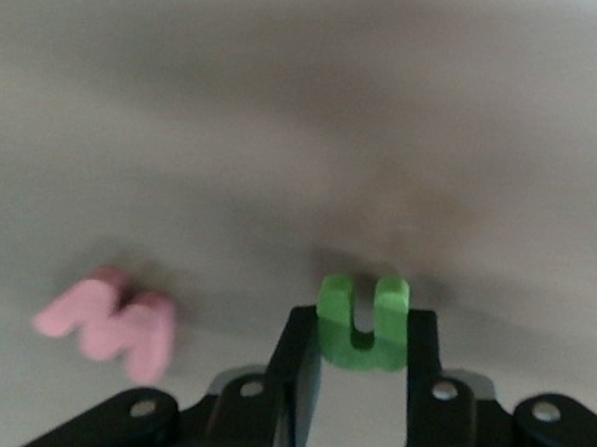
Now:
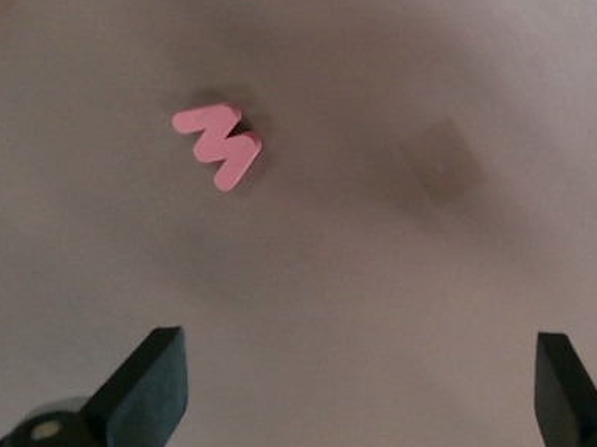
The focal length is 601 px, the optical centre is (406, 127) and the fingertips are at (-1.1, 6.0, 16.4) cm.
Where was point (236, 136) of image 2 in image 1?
[125, 310]
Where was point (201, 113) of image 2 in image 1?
[66, 303]
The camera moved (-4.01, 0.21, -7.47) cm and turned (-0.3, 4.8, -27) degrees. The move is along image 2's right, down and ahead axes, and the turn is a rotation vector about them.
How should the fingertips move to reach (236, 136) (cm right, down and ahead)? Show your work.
In image 1: (125, 310)
Lens distortion: small
Without the rotation = (125, 310) rotated by (0.3, -4.8, 27) degrees = (7, 149)
Disparity in x = 7 - 236 = -229 px
Pixels from centre = 7 - 406 = -399 px
Depth = (focal length * move right - pixels from centre * move ahead) / disparity = (601 * (-4.01) - (-399) * (-7.47)) / (-229) = (-2410.01 - 2980.53) / (-229) = -5390.54 / (-229) = 23.5 cm
Right of the camera = (x - centre x) * depth / focal length = (236 - 406) * 23.5 / 601 = -6.6 cm
Down from the camera = (y - centre y) * depth / focal length = (136 - 127) * 23.5 / 601 = 0.4 cm
Offset = (right, down, depth) - fingertips = (-6.6, 0.4, 23.5) - (-1.1, 6.0, 16.4) = (-5.5, -5.6, 7.1) cm
Would closing now pinch that exact spot? no
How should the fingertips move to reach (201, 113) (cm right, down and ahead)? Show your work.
In image 1: (66, 303)
Lens distortion: small
Without the rotation = (66, 303) rotated by (0.3, -4.8, 27) degrees = (-48, 114)
Disparity in x = -48 - 201 = -249 px
Pixels from centre = -48 - 406 = -454 px
Depth = (focal length * move right - pixels from centre * move ahead) / disparity = (601 * (-4.01) - (-454) * (-7.47)) / (-249) = (-2410.01 - 3391.38) / (-249) = -5801.39 / (-249) = 23.3 cm
Right of the camera = (x - centre x) * depth / focal length = (201 - 406) * 23.3 / 601 = -7.9 cm
Down from the camera = (y - centre y) * depth / focal length = (113 - 127) * 23.3 / 601 = -0.5 cm
Offset = (right, down, depth) - fingertips = (-7.9, -0.5, 23.3) - (-1.1, 6.0, 16.4) = (-6.8, -6.5, 6.9) cm
Would closing now pinch that exact spot? no
